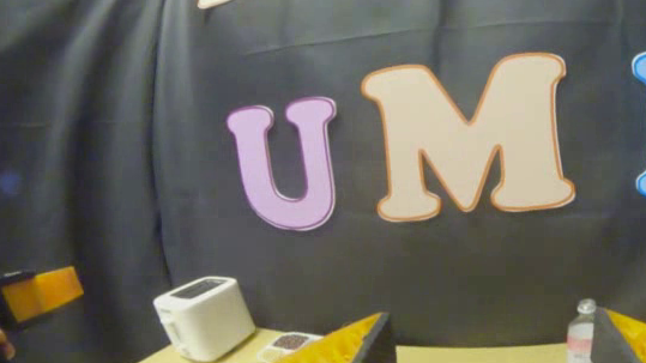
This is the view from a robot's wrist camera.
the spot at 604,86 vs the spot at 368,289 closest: The spot at 604,86.
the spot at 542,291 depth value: 24.8 inches.
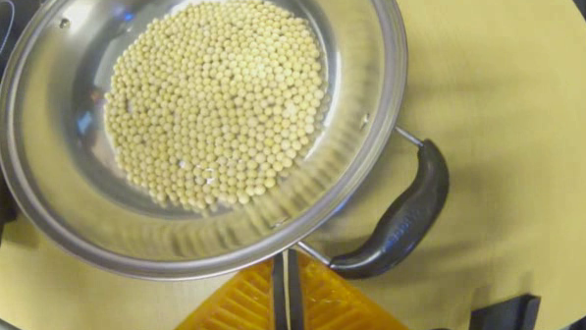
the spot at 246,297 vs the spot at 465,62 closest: The spot at 246,297.
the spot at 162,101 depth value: 9.0 inches.
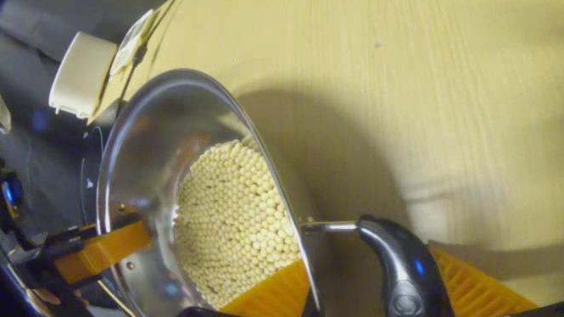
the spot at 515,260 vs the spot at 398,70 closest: The spot at 515,260.
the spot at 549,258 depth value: 3.4 inches.
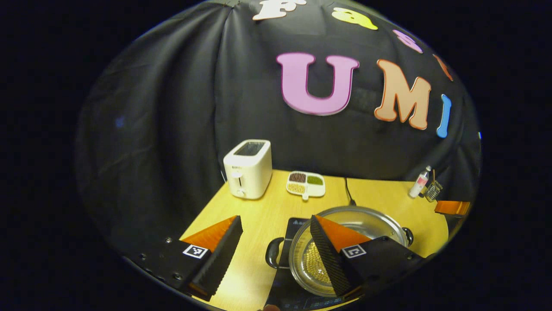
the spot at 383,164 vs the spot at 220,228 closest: The spot at 220,228.
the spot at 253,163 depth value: 15.2 inches.
